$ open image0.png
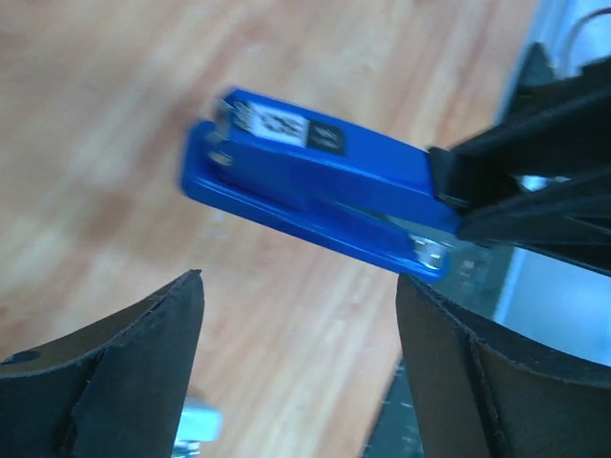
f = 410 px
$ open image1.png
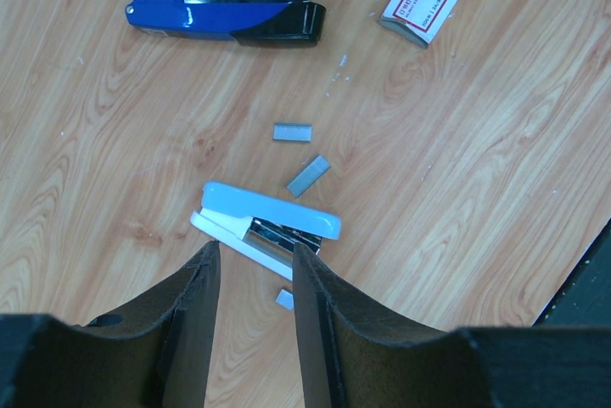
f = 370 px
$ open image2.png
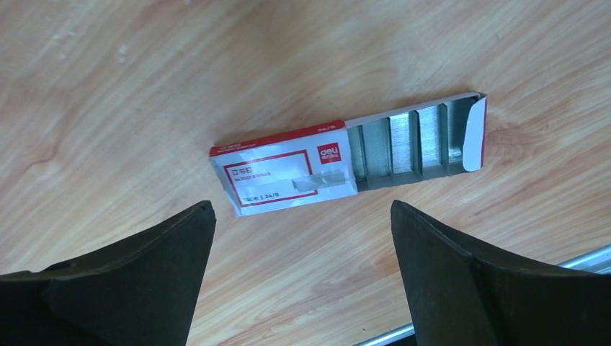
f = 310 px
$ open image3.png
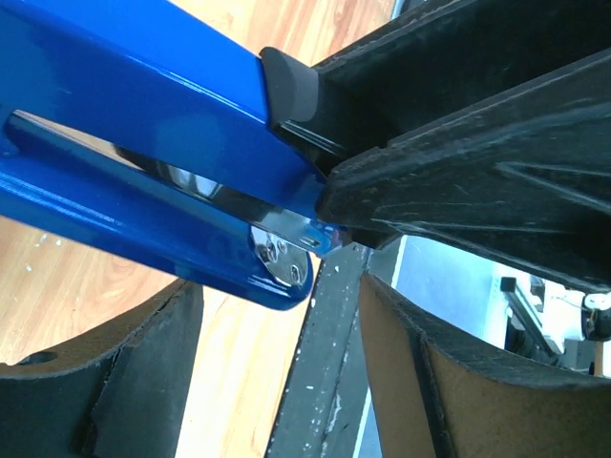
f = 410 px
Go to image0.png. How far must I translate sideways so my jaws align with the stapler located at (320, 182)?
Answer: Right by 8 millimeters
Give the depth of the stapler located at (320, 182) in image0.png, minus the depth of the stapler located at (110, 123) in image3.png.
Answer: 72 millimeters
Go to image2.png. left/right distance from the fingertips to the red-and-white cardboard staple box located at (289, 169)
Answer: Left by 1 millimeter
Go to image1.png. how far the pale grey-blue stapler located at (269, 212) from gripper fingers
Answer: 110 millimeters
